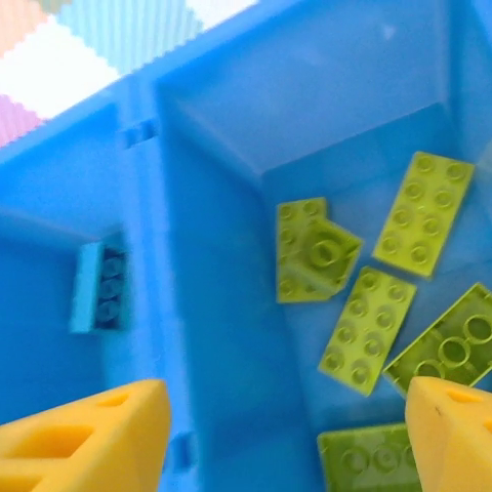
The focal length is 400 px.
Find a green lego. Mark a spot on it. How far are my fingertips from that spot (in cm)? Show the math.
Where the fingertips would meet: pixel (286, 399), depth ≈ 9.3 cm
Green lego: pixel (436, 181), depth ≈ 21.5 cm
Ahead = object depth - fingertip depth = 21.5 - 9.3 = 12.2 cm
Right of the fingertips ≈ 8.2 cm
Down from the fingertips ≈ -7.0 cm
Total distance = √(ahead² + right² + down²) = √(12.2² + 8.2² + (-7.0)²) = 16.3 cm
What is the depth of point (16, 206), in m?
0.259
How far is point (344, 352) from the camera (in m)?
0.221
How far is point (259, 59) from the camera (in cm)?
19.0
